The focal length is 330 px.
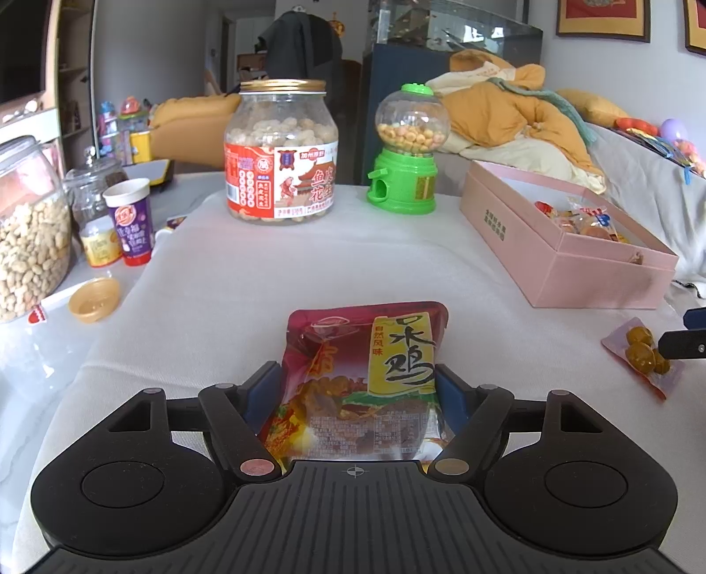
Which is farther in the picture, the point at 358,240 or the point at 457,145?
the point at 457,145

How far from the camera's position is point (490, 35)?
1.36 m

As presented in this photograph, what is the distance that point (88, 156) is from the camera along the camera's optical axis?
0.43 m

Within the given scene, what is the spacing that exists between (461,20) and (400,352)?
2057mm

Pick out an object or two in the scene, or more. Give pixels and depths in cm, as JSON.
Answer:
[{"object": "loose gold lid", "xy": [94, 299], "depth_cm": 35.6}, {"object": "green candy dispenser", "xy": [408, 150], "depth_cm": 33.7}, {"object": "white tablecloth", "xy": [274, 283], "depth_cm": 23.2}, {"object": "purple cup", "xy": [130, 221], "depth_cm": 40.5}]

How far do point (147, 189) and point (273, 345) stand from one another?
0.40 meters

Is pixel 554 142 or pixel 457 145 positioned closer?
pixel 554 142

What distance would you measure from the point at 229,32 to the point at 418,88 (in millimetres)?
6038

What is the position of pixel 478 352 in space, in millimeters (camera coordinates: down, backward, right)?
(38, -191, 76)

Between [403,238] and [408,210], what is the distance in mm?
66

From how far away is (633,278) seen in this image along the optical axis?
224 mm

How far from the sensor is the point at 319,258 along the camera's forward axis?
10.46 inches

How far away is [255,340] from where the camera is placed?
184 mm

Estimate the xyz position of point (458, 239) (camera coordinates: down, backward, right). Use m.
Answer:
(-0.052, -0.321, 0.105)

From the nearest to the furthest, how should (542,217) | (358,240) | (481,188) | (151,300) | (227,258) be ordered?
1. (151,300)
2. (542,217)
3. (227,258)
4. (358,240)
5. (481,188)

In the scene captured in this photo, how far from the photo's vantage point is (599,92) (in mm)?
1003

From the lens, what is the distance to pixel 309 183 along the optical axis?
0.30 m

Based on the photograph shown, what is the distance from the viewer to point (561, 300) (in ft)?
0.76
